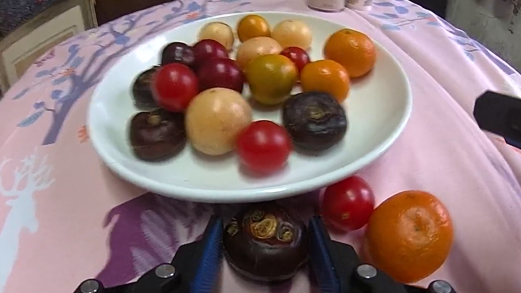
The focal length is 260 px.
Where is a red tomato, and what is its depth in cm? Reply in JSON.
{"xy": [265, 143], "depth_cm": 13.4}
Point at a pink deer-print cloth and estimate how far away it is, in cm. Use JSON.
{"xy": [83, 226], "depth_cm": 13.7}
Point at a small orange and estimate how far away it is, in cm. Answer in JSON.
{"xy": [351, 48], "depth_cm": 19.0}
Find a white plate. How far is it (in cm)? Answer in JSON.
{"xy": [377, 105], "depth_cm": 18.0}
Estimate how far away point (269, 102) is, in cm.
18.1
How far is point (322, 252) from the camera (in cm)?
9.2
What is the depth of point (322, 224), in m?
0.11
